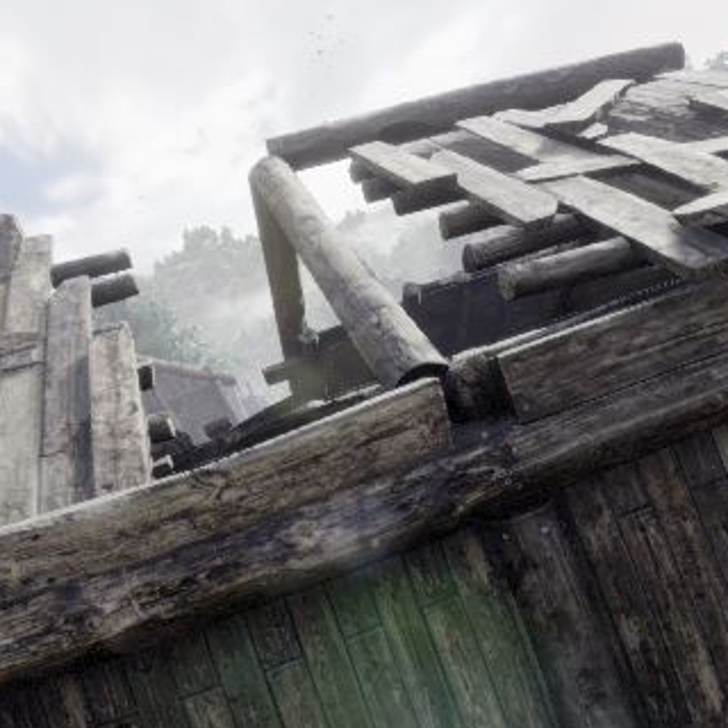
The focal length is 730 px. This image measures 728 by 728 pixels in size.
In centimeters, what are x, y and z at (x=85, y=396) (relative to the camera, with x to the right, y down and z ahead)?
(-225, 29, 572)

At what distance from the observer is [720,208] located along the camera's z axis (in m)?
4.46

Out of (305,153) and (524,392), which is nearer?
(524,392)

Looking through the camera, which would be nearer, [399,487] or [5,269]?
[399,487]

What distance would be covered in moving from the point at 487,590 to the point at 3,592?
267cm

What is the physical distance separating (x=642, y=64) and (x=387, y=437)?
7266mm

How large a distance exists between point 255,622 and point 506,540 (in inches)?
58.3

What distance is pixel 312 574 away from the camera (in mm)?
3883

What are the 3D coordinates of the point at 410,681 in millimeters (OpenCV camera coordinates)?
(258, 1797, 3934)

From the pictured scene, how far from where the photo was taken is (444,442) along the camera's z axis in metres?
4.14

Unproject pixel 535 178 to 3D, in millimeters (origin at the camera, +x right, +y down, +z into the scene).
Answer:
(1362, -1449, 6200)

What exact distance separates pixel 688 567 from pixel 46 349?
5265 mm

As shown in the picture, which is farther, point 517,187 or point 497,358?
point 517,187

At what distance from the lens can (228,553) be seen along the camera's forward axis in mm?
3810

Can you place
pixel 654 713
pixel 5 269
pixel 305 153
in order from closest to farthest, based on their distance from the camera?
pixel 654 713 < pixel 5 269 < pixel 305 153

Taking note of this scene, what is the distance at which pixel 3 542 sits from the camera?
3.73 meters

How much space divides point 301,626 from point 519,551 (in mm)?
1295

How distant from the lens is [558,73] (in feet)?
30.4

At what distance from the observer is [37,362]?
619 centimetres

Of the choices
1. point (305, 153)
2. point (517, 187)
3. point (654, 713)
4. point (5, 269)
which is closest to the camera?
point (654, 713)

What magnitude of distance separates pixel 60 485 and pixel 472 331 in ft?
29.7

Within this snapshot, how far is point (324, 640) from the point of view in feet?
12.8

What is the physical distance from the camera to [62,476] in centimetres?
504
